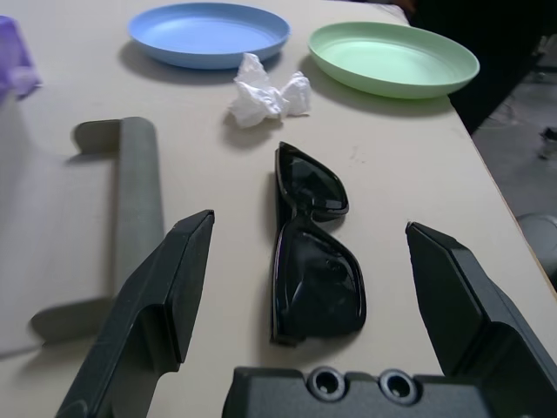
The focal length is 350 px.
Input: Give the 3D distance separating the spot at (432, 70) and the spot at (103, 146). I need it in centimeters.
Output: approx. 39.1 cm
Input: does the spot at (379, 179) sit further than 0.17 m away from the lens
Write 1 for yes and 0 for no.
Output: 1
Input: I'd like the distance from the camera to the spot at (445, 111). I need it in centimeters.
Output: approx. 36.1 cm
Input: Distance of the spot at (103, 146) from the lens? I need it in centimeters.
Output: approx. 25.9 cm
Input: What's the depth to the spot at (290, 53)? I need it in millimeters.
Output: approx. 440 mm
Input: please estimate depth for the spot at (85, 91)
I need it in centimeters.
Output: approx. 33.3 cm
